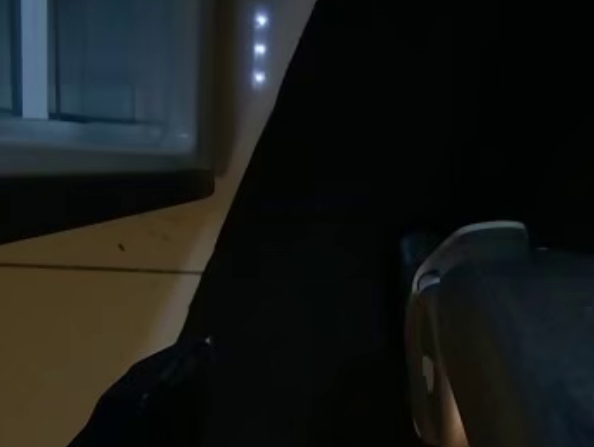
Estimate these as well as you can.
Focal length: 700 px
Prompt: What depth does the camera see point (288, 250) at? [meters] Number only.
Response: 0.606

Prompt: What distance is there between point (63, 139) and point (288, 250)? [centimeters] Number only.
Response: 29.6

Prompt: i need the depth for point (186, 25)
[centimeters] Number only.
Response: 52.7

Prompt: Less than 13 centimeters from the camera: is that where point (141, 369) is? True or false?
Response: true

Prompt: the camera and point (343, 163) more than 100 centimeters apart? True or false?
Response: false

